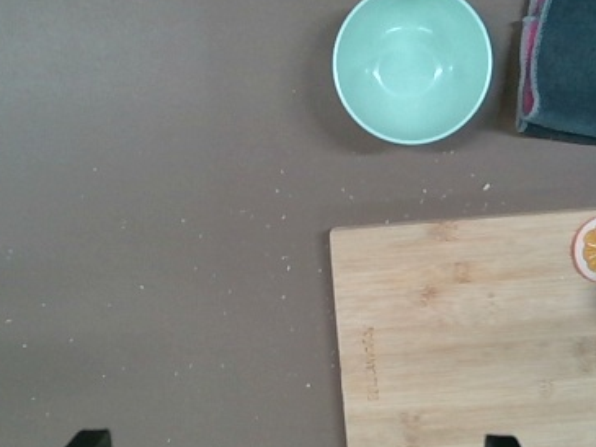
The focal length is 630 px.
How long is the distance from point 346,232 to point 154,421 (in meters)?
0.25

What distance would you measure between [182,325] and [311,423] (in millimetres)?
148

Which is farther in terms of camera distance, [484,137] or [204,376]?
[204,376]

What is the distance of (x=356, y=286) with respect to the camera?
0.54 m

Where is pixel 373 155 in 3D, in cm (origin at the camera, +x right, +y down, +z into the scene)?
(6.4, -5.8, 53.7)

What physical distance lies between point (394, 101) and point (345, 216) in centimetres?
10.6

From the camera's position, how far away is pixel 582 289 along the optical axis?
524 millimetres

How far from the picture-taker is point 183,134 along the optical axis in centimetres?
54.8

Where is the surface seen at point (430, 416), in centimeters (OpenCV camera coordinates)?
(11.8, 17.2, 55.5)

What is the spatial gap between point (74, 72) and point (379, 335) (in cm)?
34.3

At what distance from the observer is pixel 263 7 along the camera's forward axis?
52.4 cm

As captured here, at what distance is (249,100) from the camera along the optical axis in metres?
0.54

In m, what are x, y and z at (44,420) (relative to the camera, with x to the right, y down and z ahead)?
(-0.234, 0.182, 0.602)

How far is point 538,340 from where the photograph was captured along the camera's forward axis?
0.54m

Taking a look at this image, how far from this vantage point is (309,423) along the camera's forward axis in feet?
1.91

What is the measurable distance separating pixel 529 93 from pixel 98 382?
0.45 meters

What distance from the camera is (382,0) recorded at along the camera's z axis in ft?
1.54

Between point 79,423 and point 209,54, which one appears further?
point 79,423

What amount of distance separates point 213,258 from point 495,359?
0.26 m

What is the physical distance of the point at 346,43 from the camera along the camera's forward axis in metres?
0.48
